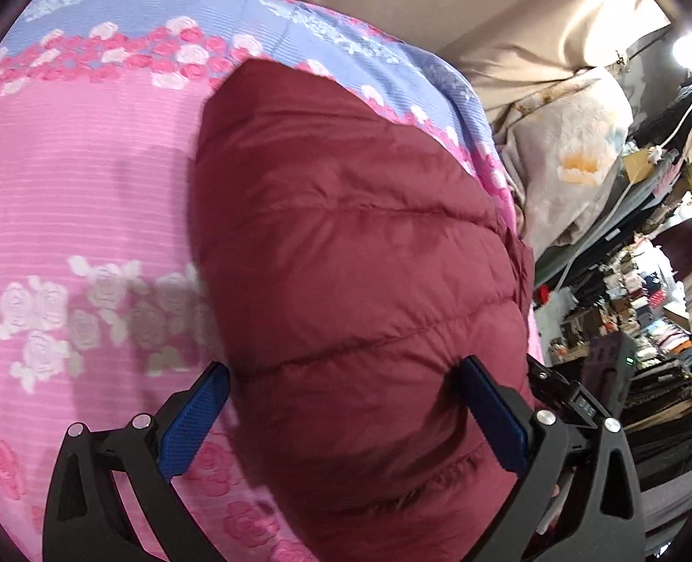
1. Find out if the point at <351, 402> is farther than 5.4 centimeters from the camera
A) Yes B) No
A) Yes
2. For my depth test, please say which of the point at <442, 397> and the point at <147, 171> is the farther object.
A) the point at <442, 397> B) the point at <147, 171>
B) the point at <147, 171>
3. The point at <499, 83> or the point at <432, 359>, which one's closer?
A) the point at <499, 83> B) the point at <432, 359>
B) the point at <432, 359>
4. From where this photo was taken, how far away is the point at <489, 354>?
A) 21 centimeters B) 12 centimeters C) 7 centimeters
B) 12 centimeters
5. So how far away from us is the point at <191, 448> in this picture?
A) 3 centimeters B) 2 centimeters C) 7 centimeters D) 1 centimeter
C) 7 centimeters
